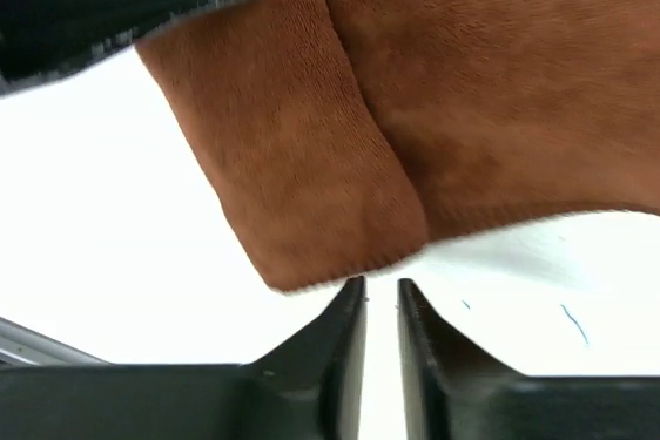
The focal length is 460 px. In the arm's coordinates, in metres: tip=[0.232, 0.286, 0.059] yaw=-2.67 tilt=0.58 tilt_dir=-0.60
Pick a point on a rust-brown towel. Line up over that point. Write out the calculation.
Rust-brown towel: at (536, 80)
Where the gripper would land: (399, 262)
Offset right in the picture ~ 0.040 m
Offset up in the picture ~ 0.064 m
Picture right, in the arm's axes = (cos(yaw), sin(yaw)) = (cos(-2.67), sin(-2.67)) = (-0.891, -0.454)
Picture up, in the arm's axes = (-sin(yaw), cos(yaw)) = (0.454, -0.891)
Move = offset right * picture right + offset up * picture up = 0.040 * (-0.891, -0.454) + 0.064 * (0.454, -0.891) = (-0.007, -0.075) m
Target = tip + move = (0.232, 0.286) + (-0.007, -0.075) = (0.225, 0.211) m
Distance to move = sqrt((-0.007)**2 + (-0.075)**2) = 0.075 m
Lined up before the move (within 0.02 m)? 0.075 >= 0.02, so no
